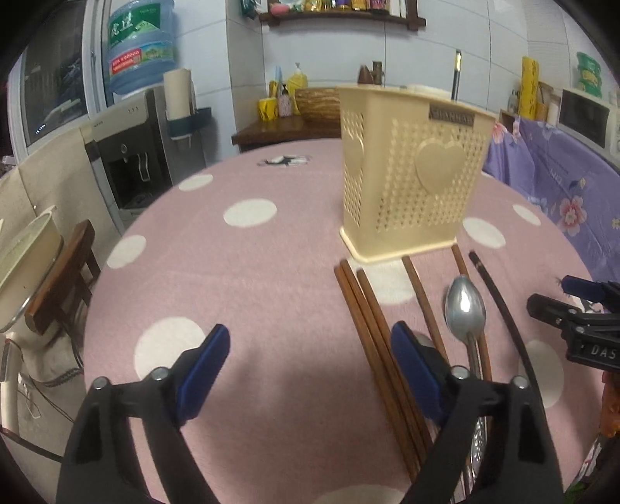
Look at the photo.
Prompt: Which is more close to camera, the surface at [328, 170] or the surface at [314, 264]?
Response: surface at [314, 264]

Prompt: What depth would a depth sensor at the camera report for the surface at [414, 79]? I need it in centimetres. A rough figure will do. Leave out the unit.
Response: 83

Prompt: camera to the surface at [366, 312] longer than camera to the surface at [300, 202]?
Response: no

